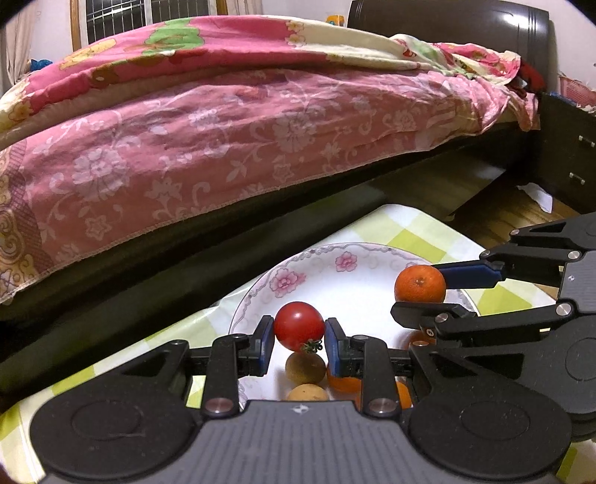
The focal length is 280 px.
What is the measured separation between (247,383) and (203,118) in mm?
190

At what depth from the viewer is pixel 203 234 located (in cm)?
21.7

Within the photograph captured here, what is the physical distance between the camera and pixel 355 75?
0.853 ft

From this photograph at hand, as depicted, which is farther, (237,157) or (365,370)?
(237,157)

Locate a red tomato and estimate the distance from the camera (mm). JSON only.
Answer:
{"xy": [298, 326], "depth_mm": 144}

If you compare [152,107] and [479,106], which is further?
[479,106]

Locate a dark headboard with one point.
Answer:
[465, 26]

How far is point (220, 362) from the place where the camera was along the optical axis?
0.084m

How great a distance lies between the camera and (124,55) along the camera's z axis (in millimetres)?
185

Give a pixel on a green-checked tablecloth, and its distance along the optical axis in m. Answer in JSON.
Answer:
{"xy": [421, 231], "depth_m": 0.290}

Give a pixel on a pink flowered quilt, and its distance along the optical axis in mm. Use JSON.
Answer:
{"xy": [223, 130], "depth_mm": 190}

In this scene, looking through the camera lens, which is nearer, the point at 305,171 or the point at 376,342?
the point at 376,342

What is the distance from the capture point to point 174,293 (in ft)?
0.693

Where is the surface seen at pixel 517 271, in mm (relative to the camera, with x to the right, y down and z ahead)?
(124, 8, 123)

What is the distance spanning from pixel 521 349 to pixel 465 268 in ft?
0.279

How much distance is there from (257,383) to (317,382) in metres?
0.038

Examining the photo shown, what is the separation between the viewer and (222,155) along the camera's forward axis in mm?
194

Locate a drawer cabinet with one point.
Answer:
(566, 159)

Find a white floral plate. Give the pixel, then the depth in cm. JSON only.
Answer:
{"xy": [317, 260], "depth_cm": 23.1}

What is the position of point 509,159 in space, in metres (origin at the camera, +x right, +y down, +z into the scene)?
(0.693, -0.326, 0.686)

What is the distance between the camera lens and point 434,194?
407mm

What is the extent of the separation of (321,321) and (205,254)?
4.56 inches

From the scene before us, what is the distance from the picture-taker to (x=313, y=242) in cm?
28.3
